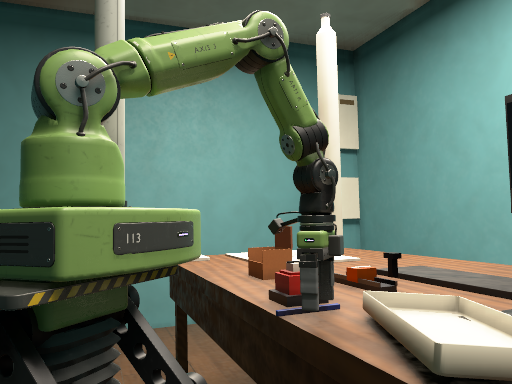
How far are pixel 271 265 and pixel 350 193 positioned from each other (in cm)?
319.6

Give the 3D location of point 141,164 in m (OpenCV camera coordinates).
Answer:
(-0.999, -0.240, 3.704)

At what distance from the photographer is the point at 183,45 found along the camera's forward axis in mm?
630

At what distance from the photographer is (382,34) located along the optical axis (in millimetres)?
4110

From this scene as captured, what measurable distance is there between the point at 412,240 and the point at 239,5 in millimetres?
2497

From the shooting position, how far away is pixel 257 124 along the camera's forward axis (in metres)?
4.119

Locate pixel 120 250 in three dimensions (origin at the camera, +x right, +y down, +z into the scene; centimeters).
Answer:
(-15.8, 6.8, 49.6)

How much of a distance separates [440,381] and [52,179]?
0.511 meters

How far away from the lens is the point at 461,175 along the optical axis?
322.6 centimetres

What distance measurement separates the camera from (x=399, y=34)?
3.881m

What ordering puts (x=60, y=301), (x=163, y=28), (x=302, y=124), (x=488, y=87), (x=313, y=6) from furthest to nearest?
1. (x=163, y=28)
2. (x=313, y=6)
3. (x=488, y=87)
4. (x=302, y=124)
5. (x=60, y=301)

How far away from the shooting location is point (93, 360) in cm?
56.0

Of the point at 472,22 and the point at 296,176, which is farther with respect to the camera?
the point at 472,22

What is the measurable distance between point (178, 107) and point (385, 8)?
2.000 meters

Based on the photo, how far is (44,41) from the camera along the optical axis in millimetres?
3490

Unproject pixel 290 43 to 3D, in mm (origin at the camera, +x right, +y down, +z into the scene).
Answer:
(350, -1506, 4306)

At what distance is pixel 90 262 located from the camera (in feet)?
1.537

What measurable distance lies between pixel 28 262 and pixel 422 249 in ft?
11.750

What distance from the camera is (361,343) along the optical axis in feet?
2.059

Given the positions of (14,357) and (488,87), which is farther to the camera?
(488,87)

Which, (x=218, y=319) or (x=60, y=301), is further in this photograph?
(x=218, y=319)

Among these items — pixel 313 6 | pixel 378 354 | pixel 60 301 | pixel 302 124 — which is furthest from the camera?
pixel 313 6

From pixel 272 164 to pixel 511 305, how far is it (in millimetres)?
3345
